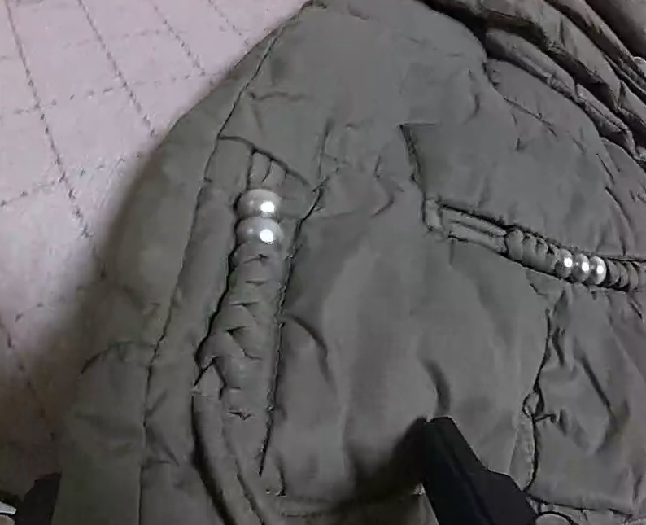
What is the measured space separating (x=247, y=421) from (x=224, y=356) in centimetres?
1.4

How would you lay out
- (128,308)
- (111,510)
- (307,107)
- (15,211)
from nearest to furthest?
1. (111,510)
2. (128,308)
3. (15,211)
4. (307,107)

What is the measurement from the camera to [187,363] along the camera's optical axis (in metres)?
0.097

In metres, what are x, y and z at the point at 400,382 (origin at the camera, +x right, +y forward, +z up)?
(0.019, 0.115, -0.028)

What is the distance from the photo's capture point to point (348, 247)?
0.131 m

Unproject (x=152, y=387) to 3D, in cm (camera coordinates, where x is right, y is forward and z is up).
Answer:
(-3.3, 9.1, -2.4)

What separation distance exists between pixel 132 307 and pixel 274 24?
19.4 centimetres

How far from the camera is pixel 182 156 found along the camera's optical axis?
0.125 metres

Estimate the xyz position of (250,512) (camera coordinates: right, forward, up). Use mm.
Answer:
(-13, 86, -47)

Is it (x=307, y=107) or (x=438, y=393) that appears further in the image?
(x=307, y=107)

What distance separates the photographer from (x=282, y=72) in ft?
0.526

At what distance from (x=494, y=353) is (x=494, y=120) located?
11.7 centimetres

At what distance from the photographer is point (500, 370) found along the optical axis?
0.130 meters

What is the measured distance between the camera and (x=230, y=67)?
0.198 m

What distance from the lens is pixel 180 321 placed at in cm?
10.1

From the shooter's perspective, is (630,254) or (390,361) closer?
(390,361)

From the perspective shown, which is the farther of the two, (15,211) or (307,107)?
(307,107)

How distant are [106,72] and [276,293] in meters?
0.119

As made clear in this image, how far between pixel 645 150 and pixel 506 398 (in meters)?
0.294

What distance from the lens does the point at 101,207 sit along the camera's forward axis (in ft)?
0.449

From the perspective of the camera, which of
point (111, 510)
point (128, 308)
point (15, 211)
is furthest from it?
point (15, 211)

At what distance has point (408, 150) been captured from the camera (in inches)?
6.77

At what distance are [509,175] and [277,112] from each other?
0.094 m
